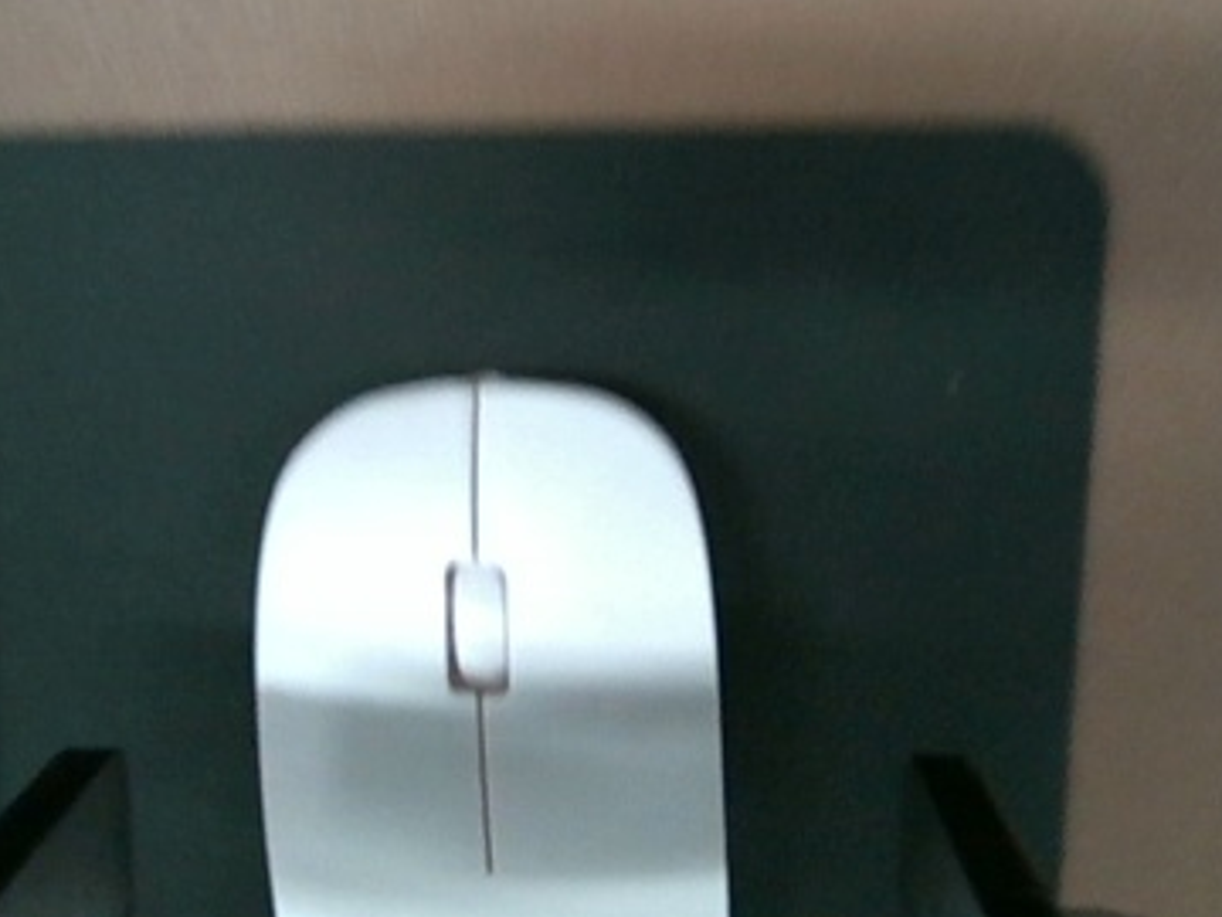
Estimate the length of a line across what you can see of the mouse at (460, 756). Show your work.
Physical span ≈ 5.8 cm
Edges: (258, 765), (719, 746)
Apparent span = √((719 - 258)² + (765 - 746)²) = 461 px
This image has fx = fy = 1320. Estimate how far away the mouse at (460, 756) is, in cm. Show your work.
Depth = focal length × physical span / apparent span = 1320 × 5.8 / 461 = 16.6 cm
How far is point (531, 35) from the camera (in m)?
0.162
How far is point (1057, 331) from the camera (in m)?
0.167
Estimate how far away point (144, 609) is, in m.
0.179
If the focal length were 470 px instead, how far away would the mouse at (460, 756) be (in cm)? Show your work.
Depth = focal length × physical span / apparent span = 470 × 5.8 / 461 = 5.9 cm
